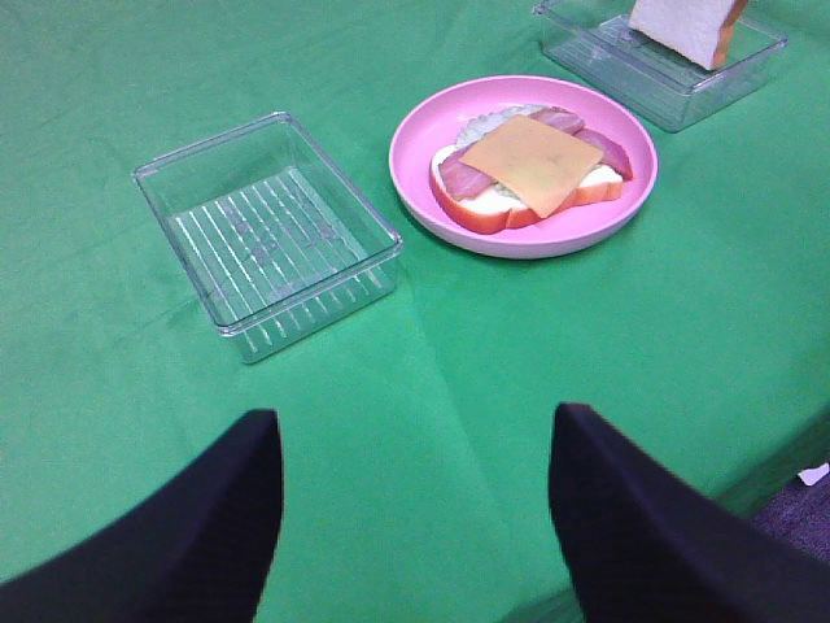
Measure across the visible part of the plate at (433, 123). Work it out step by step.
Real size ≈ 21.0 cm
Opposite edges: (389, 166), (656, 166)
Apparent size = 656 - 389 = 267 px
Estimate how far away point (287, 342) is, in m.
0.437
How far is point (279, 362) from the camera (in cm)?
43.1
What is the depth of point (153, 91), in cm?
65.5
